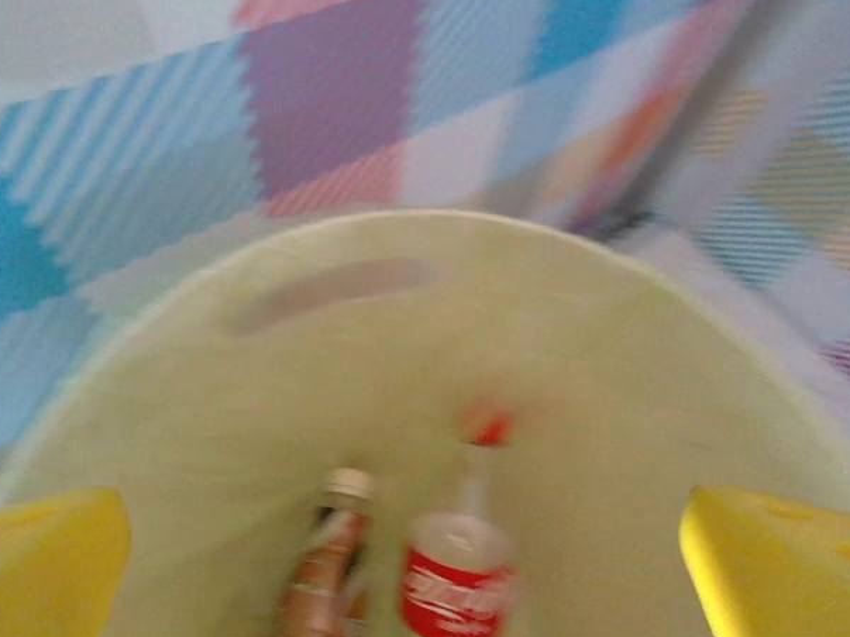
> After rotating the image 360 degrees, is the red-labelled bottle at column 457, row 584 on the left or right of the brown bottle at column 326, row 565?
Options: right | left
right
> Assuming the lens faces south, is the red-labelled bottle at column 457, row 584 east or west of the brown bottle at column 326, row 565?
Options: east | west
west
